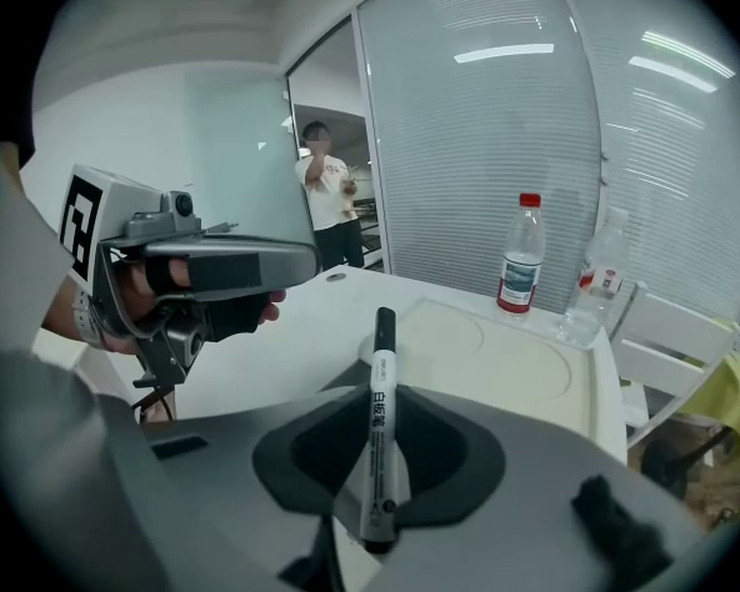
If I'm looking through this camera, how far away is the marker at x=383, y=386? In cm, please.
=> 10.6cm
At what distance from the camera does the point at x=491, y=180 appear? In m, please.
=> 0.656m
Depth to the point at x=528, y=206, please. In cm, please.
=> 21.1cm
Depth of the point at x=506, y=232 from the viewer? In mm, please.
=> 715mm
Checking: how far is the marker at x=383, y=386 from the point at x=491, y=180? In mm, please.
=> 947mm
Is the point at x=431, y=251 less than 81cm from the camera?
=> nope
